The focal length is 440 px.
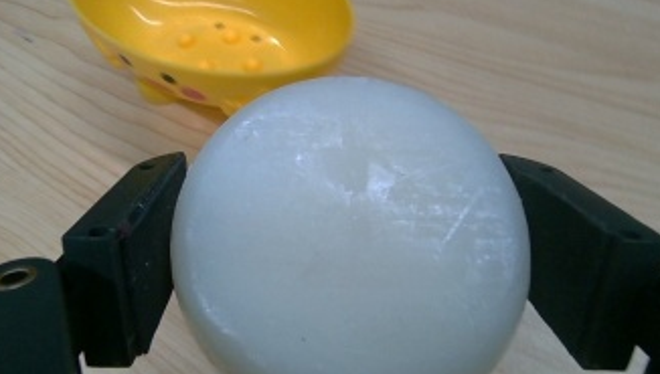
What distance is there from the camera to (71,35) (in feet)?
0.768

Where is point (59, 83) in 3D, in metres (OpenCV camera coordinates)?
(-0.141, -0.054, 0.217)

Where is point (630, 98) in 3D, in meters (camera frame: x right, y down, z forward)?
(0.136, -0.041, 0.206)

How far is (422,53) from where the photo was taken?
0.725 ft

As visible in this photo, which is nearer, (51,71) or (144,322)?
(144,322)

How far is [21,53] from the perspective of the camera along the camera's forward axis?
229 millimetres

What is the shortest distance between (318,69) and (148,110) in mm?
101

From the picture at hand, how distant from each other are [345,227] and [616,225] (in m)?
0.043

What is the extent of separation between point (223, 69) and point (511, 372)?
159mm

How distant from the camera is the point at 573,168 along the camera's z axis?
0.620 feet

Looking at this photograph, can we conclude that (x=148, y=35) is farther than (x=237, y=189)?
Yes

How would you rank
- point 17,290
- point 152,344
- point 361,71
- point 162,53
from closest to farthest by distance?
point 17,290, point 152,344, point 162,53, point 361,71

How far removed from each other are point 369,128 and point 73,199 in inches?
6.36

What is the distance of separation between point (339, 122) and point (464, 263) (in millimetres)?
31

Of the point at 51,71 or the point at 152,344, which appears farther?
the point at 51,71

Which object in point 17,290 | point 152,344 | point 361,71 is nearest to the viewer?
point 17,290

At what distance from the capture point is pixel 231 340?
0.067 metres

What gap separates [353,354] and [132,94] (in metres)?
0.192

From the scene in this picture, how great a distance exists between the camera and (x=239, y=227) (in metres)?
0.071

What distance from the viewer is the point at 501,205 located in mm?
76

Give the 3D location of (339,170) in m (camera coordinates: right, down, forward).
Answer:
(0.001, -0.003, 0.073)

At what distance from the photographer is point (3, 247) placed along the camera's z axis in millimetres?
175

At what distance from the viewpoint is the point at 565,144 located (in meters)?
0.195
